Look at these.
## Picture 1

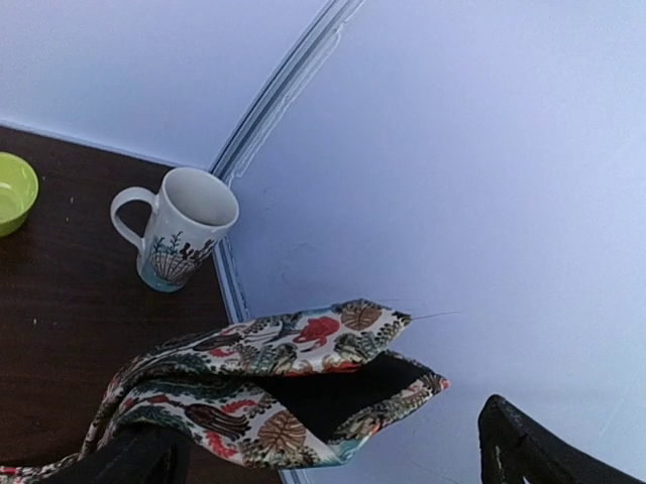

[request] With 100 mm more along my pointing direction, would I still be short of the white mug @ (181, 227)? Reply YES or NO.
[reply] YES.
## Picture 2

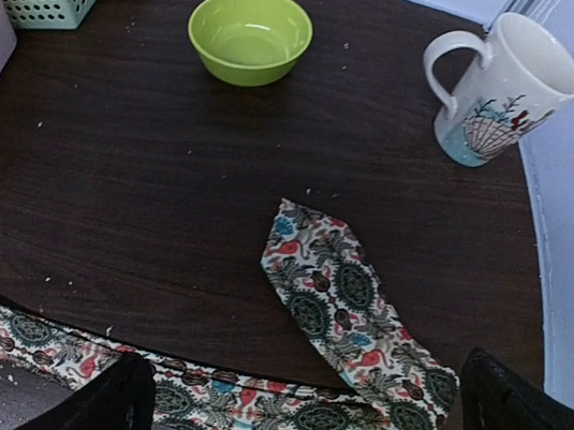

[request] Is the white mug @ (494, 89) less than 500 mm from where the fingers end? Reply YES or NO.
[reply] YES.
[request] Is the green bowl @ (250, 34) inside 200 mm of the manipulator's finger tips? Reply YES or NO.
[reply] NO.
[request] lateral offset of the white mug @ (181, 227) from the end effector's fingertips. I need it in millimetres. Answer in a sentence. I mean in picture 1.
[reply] The side-to-side move that centers the gripper on the white mug @ (181, 227) is 147 mm to the left.
